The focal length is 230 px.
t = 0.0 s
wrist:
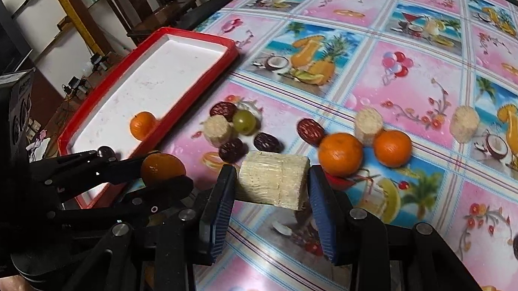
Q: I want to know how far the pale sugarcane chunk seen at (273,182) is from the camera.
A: 4.3 inches
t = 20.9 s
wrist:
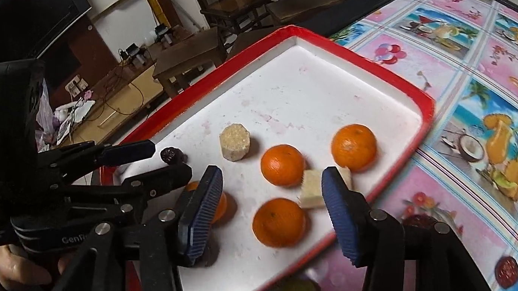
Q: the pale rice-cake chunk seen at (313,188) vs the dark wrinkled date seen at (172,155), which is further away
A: the dark wrinkled date
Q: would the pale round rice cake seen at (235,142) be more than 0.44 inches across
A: yes
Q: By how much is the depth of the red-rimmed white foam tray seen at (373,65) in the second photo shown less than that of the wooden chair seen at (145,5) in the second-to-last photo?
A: 47.9 inches
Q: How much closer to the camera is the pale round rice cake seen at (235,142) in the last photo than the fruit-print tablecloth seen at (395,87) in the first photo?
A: 1.4 inches
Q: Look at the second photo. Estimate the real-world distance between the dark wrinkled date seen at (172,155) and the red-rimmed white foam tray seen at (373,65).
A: 8.6 inches
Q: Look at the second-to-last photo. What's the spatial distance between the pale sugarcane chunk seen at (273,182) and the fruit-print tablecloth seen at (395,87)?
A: 7.6 inches
